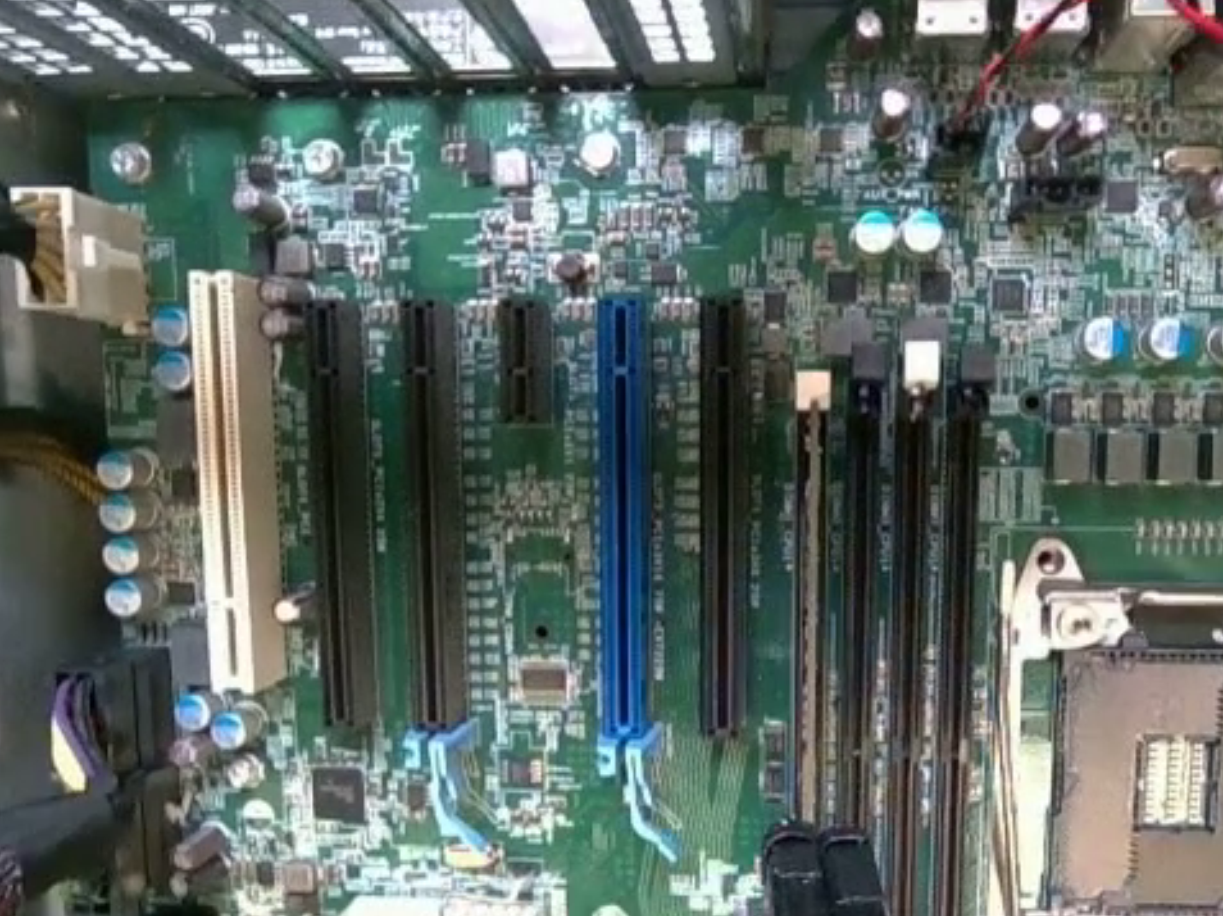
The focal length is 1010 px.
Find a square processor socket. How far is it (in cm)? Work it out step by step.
Position in the image: (1180, 742)
Edge pixels: (1170, 914), (1184, 652)
Size in the image = sqrt((1184 - 1170)**2 + (914 - 652)**2) = 262 px
Real size ~ 5.7 cm
Distance from the camera = focal length * real size / size in the image = 1010 * 5.7 / 262 = 22.0 cm
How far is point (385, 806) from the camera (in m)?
0.225
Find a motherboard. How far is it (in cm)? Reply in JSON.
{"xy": [644, 478], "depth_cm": 21.0}
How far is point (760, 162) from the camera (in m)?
0.204
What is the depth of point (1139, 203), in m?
0.200
